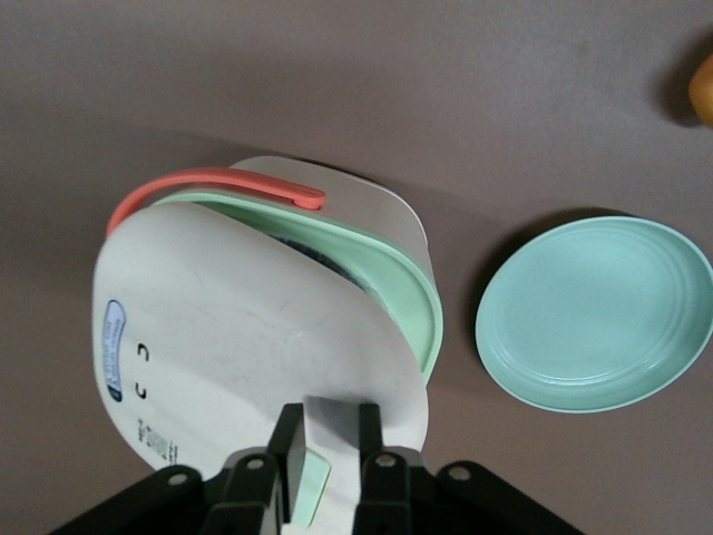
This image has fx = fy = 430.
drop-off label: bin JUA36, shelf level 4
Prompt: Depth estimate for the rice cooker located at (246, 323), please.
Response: 17.0 cm

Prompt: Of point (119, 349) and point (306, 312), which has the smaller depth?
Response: Point (306, 312)

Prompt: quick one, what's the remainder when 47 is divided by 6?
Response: The remainder is 5, since 6 times 7 is 42.

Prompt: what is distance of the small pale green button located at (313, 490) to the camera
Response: 16.1 cm

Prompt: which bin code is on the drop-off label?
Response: The bin code on the label is JUA36.

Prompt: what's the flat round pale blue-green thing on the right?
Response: A plate

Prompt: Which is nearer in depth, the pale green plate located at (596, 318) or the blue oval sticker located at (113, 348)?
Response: The blue oval sticker

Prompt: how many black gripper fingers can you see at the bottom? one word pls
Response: Two

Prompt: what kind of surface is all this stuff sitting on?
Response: A plain grey-brown surface

